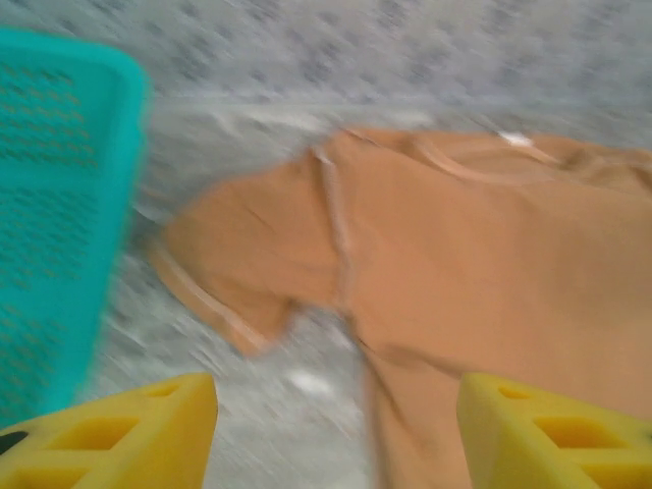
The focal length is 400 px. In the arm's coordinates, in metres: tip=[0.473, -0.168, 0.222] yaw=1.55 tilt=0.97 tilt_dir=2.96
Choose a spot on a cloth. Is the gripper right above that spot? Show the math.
Cloth: pixel (492, 254)
Where the gripper would land: (268, 439)
Gap right in the image ≈ 0.195 m
Gap up in the image ≈ 0.158 m
Image right, in the arm's axes = (cos(yaw), sin(yaw)) = (cos(1.55), sin(1.55)) = (0.021, 1.000)
Image up, in the arm's axes = (-sin(yaw), cos(yaw)) = (-1.000, 0.021)
Move = gap right × image right + gap up × image up = 0.195 × (0.021, 1.000) + 0.158 × (-1.000, 0.021) = (-0.154, 0.198) m
New position = tip + move = (0.473, -0.168) + (-0.154, 0.198) = (0.319, 0.030) m
Length of the move = √((-0.154)² + 0.198²) = 0.251 m
Lined up (within 0.02 m)? 0.251 ≥ 0.02, so no
